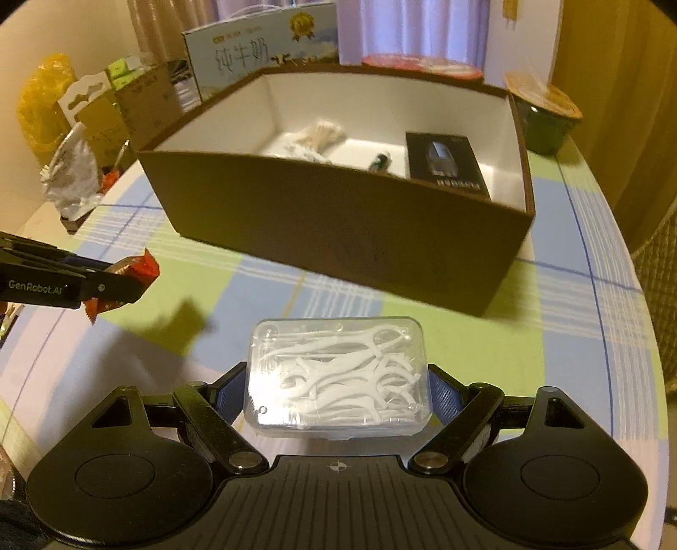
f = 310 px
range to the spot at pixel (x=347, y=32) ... 108 centimetres
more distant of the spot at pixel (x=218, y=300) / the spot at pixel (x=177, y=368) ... the spot at pixel (x=218, y=300)
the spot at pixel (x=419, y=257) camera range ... 22 centimetres
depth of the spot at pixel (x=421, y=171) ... 29 centimetres
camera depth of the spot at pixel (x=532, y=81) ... 38 centimetres
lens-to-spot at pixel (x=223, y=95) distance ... 32 centimetres
